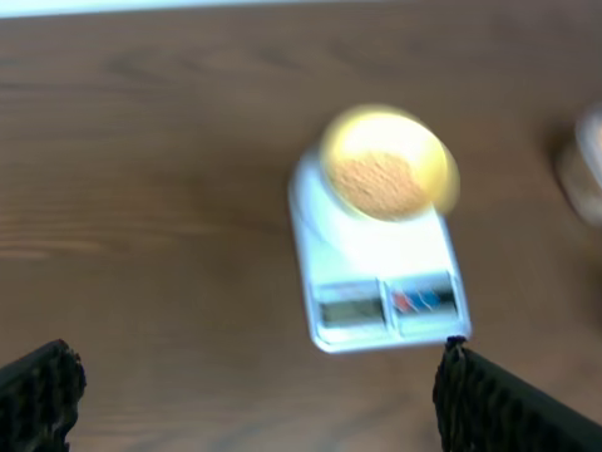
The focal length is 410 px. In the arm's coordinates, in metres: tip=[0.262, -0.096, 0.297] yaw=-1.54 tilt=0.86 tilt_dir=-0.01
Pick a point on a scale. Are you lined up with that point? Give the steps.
Scale: pixel (380, 275)
Going straight down, the gripper lands at: (245, 392)
Error right in the picture ≈ 0.131 m
Error up in the picture ≈ 0.108 m
Picture right, in the arm's axes = (cos(yaw), sin(yaw)) = (cos(-1.54), sin(-1.54)) = (0.031, -1.000)
Picture up, in the arm's axes = (-sin(yaw), cos(yaw)) = (1.000, 0.031)
Move = error right * picture right + error up * picture up = 0.131 * (0.031, -1.000) + 0.108 * (1.000, 0.031) = (0.112, -0.128) m
New position = tip + move = (0.262, -0.096) + (0.112, -0.128) = (0.374, -0.224) m
Distance to move = sqrt(0.112^2 + (-0.128)^2) = 0.170 m
Lined up (within 0.02 m)? 0.170 >= 0.02, so no
